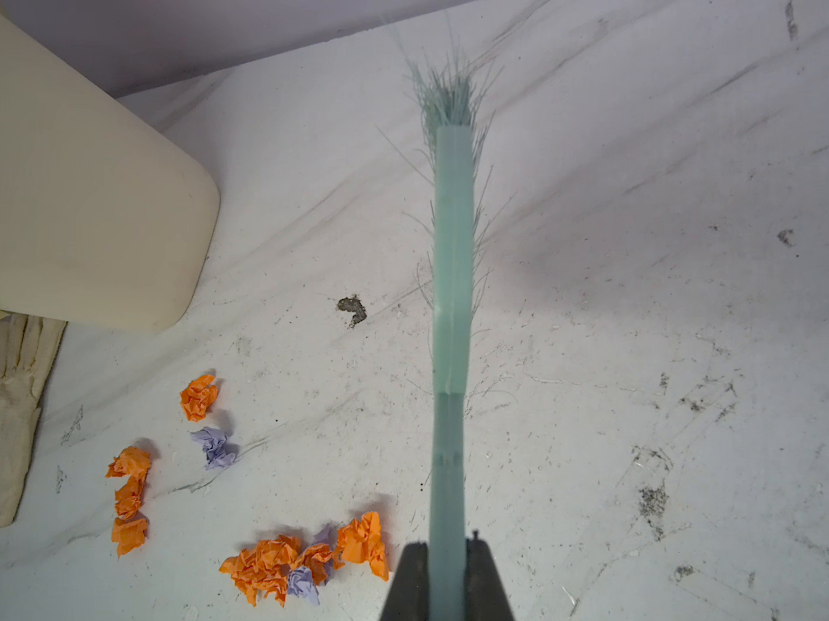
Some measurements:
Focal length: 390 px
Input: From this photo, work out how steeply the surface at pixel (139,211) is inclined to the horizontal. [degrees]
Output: about 87°
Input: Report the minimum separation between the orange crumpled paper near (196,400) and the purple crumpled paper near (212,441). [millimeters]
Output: about 24 mm
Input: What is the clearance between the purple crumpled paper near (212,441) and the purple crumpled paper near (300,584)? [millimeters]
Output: about 111 mm
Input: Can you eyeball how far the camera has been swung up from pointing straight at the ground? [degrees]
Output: about 30°
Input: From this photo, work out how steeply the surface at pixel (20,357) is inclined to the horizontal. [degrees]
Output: about 4°
